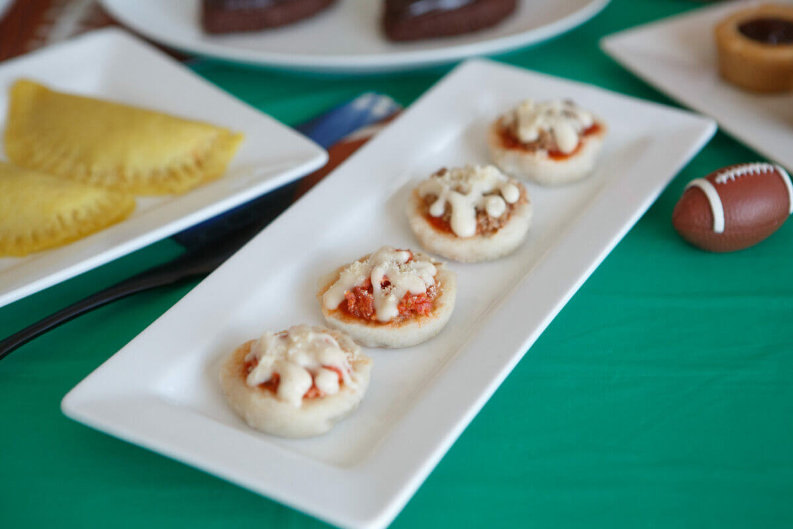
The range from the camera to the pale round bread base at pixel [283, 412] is 393 mm.
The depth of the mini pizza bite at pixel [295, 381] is 396 mm.
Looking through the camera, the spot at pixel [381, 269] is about 445 mm away.
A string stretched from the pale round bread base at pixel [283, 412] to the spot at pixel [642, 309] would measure 166 mm.
